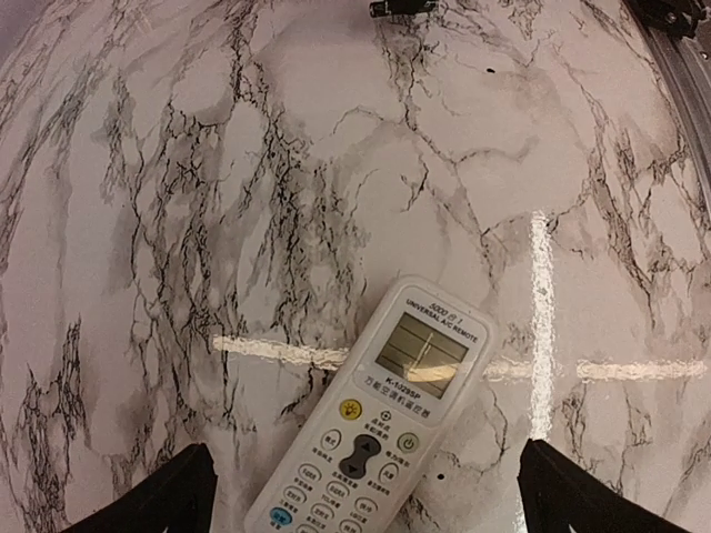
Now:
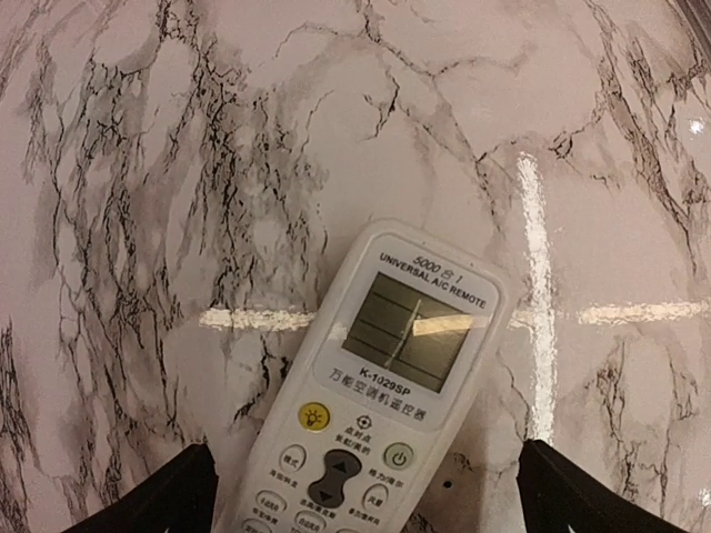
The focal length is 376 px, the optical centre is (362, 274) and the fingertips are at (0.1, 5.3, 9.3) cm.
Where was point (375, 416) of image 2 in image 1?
[394, 412]
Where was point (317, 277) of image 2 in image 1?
[356, 312]
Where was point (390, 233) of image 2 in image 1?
[415, 286]
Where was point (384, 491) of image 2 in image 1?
[395, 468]
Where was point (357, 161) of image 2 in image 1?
[392, 228]
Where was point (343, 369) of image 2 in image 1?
[375, 377]
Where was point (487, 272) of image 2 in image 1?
[480, 318]
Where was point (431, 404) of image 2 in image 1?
[434, 407]
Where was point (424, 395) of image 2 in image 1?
[430, 400]
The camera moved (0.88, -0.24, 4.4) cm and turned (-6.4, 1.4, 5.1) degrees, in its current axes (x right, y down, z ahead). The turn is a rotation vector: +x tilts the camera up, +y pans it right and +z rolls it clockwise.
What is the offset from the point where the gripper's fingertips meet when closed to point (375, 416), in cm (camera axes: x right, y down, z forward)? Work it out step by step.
In image 1: (394, 412)
Lens distortion: small
Without the rotation = (394, 412) rotated by (6.4, -1.4, -5.1) degrees = (394, 363)
Parallax in y = 363 − 416 = -53 px
Pixels from centre = 363 − 274 = 89 px
Depth = (focal length × move down − pixels from centre × move ahead) / parallax = (376 × (-0.24) − 89 × 4.4) / (-53) = (-90.24 − 391.6) / (-53) = -481.84 / (-53) = 9.1 cm
Right of the camera ≈ 0.3 cm
Down from the camera ≈ 3.6 cm
Offset = (right, down, depth) − fingertips = (0.3, 3.6, 9.1) − (0.1, 5.3, 9.3) = (0.2, -1.7, -0.2) cm
Between the fingers? maybe
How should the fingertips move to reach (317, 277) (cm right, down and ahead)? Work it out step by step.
In image 1: (356, 312)
Lens distortion: small
Without the rotation = (356, 312) rotated by (6.4, -1.4, -5.1) degrees = (348, 271)
Parallax in x = 348 − 317 = 31 px
Pixels from centre = 348 − 362 = -14 px
Depth = (focal length × move right − pixels from centre × move ahead) / parallax = (376 × 0.88 − (-14) × 4.4) / 31 = (330.88 − (-61.6)) / 31 = 392.48 / 31 = 12.7 cm
Right of the camera = (x − centre x) × depth / focal length = (317 − 362) × 12.7 / 376 = -1.5 cm
Down from the camera = (y − centre y) × depth / focal length = (277 − 274) × 12.7 / 376 = 0.1 cm
Offset = (right, down, depth) − fingertips = (-1.5, 0.1, 12.7) − (0.1, 5.3, 9.3) = (-1.6, -5.2, 3.4) cm
Between the fingers? no
